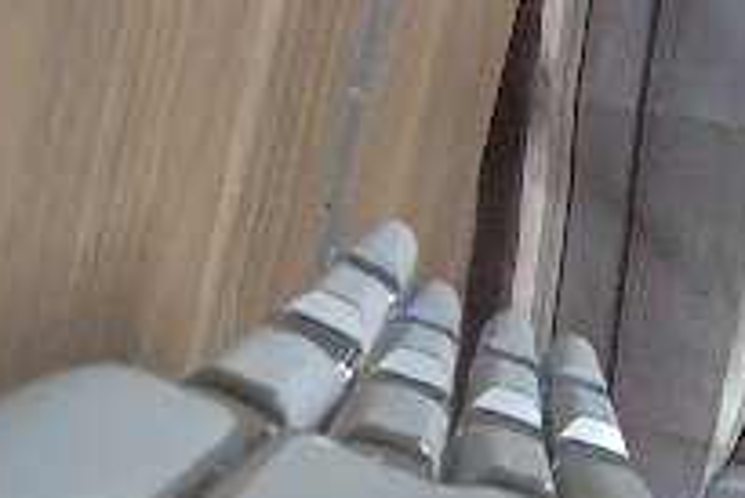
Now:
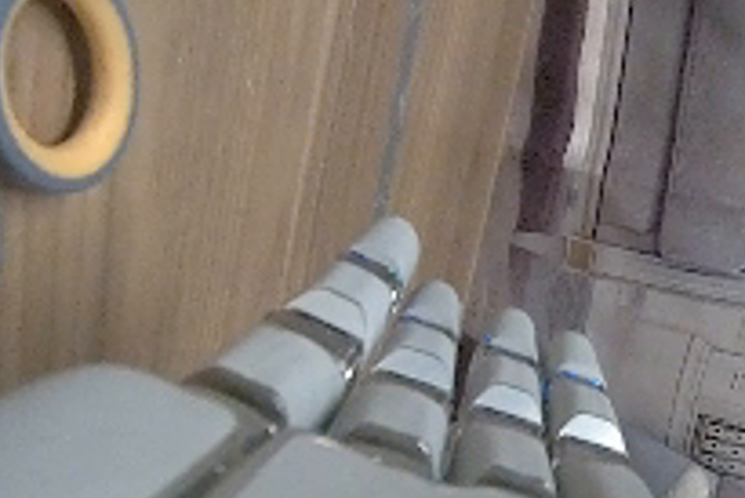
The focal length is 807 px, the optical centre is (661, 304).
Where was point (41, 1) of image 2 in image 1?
out of view
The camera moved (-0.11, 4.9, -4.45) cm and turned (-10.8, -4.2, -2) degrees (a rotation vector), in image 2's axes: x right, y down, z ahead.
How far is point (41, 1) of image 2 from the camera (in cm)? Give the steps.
In image 1: out of view, so can't triangulate
Depth by eye ≈ 16.7 cm
